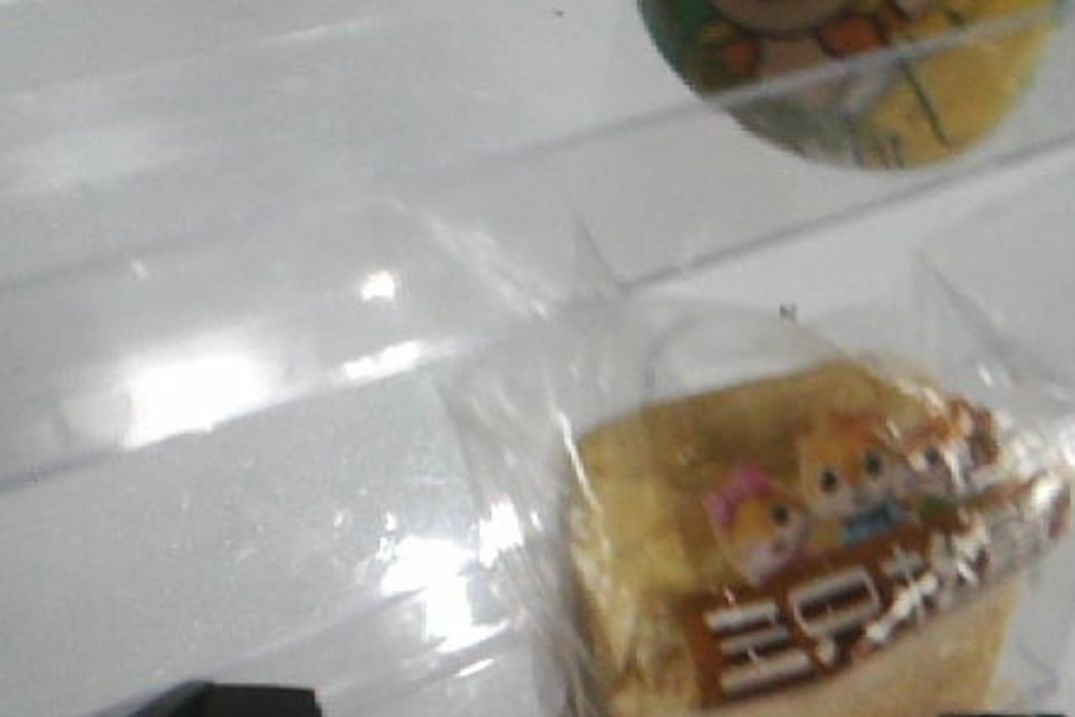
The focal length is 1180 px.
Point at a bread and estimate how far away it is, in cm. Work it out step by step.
Position in the image: (797, 548)
Edges: (573, 687), (1035, 470)
Size in the image = sqrt((1035 - 573)^2 + (687 - 470)^2) = 510 px
True size ≈ 7.3 cm
Depth = focal length * true size / size in the image = 1180 * 7.3 / 510 = 16.9 cm
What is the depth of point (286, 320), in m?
0.376
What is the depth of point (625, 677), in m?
0.163
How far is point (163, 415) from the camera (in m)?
0.351
